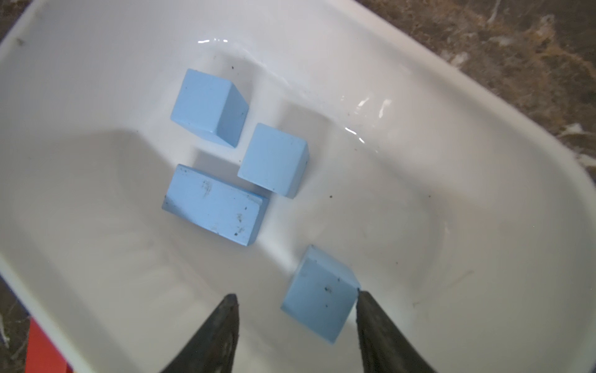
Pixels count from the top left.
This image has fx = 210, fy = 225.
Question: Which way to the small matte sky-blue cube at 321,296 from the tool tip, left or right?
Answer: right

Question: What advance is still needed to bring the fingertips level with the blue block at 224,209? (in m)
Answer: 0.046m

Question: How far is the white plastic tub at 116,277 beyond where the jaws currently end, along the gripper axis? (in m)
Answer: 0.010m

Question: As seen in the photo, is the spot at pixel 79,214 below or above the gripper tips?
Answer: above

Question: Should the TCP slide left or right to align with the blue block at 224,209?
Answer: left

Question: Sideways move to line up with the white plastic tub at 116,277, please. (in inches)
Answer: left by 3.5in

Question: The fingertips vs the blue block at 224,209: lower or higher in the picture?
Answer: lower

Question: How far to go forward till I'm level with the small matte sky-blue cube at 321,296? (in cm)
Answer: 0.8cm

